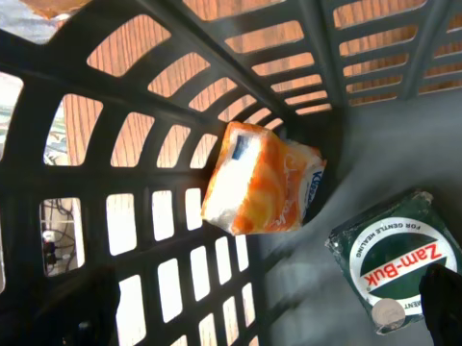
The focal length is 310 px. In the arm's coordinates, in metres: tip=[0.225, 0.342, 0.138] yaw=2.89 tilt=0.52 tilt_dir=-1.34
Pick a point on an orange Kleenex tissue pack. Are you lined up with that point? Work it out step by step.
Orange Kleenex tissue pack: pixel (268, 173)
Going straight down, the gripper lands at: (311, 224)
Error right in the image ~ -0.013 m
Error up in the image ~ 0.034 m
Image right, in the arm's axes = (cos(yaw), sin(yaw)) = (cos(2.89), sin(2.89)) = (-0.969, 0.249)
Image up, in the arm's axes = (-sin(yaw), cos(yaw)) = (-0.249, -0.969)
Move = error right * image right + error up * image up = -0.013 * (-0.969, 0.249) + 0.034 * (-0.249, -0.969) = (0.004, -0.036) m
Goal = tip + move = (0.225, 0.342) + (0.004, -0.036) = (0.229, 0.306) m
Distance to move = sqrt(0.004**2 + (-0.036)**2) = 0.036 m
Lined up (within 0.02 m)? 0.036 >= 0.02, so no
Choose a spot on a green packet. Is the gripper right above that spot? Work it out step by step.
Green packet: pixel (396, 239)
Going straight down, the gripper lands at: (311, 224)
Error right in the image ~ 0.050 m
Error up in the image ~ -0.003 m
Image right, in the arm's axes = (cos(yaw), sin(yaw)) = (cos(2.89), sin(2.89)) = (-0.969, 0.249)
Image up, in the arm's axes = (-sin(yaw), cos(yaw)) = (-0.249, -0.969)
Move = error right * image right + error up * image up = 0.050 * (-0.969, 0.249) + (-0.003) * (-0.249, -0.969) = (-0.048, 0.015) m
Goal = tip + move = (0.225, 0.342) + (-0.048, 0.015) = (0.177, 0.357) m
Distance to move = sqrt((-0.048)**2 + 0.015**2) = 0.050 m
Lined up (within 0.02 m)? 0.050 >= 0.02, so no
